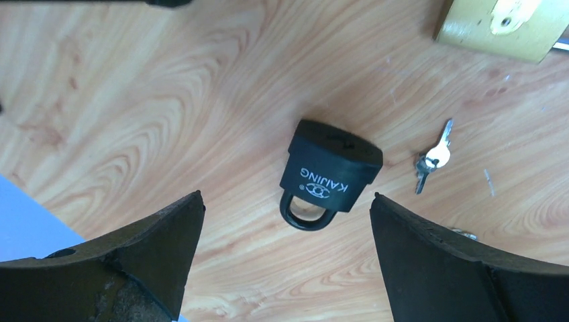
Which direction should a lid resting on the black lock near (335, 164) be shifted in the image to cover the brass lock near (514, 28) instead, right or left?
Right.
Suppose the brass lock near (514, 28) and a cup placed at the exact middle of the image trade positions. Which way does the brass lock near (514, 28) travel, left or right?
Left.
